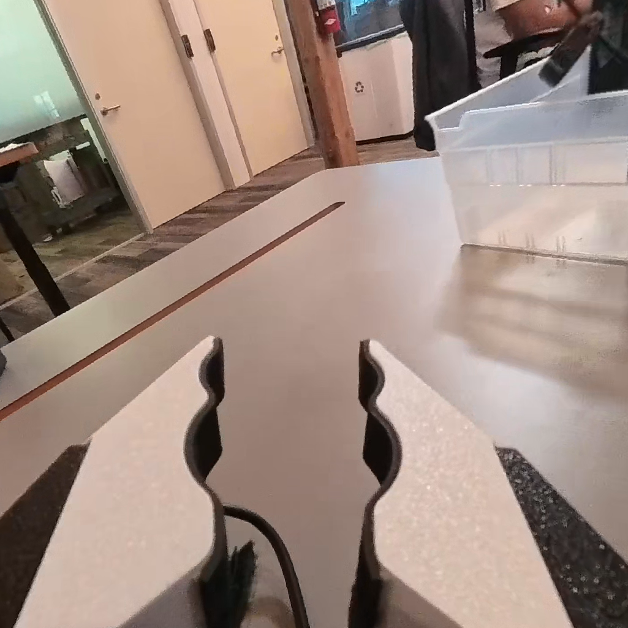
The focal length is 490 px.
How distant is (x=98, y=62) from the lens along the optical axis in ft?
12.662

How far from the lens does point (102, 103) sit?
3.896m

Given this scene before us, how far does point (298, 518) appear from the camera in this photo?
0.694 feet

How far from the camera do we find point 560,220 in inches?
14.08

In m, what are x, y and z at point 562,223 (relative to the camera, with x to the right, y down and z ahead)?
(0.167, -0.055, 0.358)

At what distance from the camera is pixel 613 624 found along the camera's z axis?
60 millimetres

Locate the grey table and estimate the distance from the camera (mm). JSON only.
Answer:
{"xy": [532, 409], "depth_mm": 239}

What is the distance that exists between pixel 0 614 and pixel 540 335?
29.0 cm

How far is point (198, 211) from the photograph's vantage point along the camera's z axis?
438.8cm

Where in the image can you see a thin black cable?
(287,569)

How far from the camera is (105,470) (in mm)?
82

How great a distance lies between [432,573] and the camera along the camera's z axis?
0.066 meters

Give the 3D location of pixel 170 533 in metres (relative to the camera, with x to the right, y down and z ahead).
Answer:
(-0.022, 0.034, 0.070)
